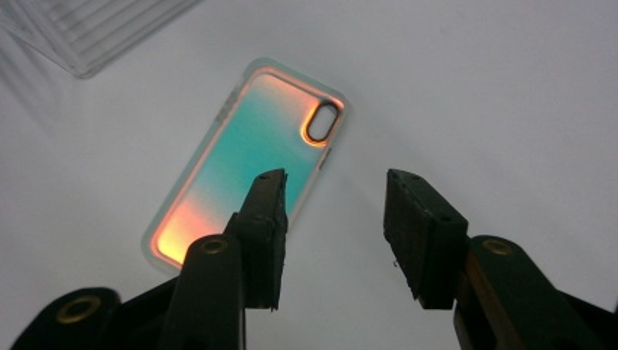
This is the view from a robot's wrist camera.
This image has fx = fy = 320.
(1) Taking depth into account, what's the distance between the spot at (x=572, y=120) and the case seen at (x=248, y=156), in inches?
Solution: about 9 inches
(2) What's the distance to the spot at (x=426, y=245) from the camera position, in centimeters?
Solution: about 7 centimeters
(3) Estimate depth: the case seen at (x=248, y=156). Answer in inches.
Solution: about 8 inches
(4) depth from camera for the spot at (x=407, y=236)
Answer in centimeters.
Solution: about 9 centimeters
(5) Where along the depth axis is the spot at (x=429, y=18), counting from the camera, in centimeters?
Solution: about 23 centimeters
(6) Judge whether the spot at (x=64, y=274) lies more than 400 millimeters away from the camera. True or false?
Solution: false
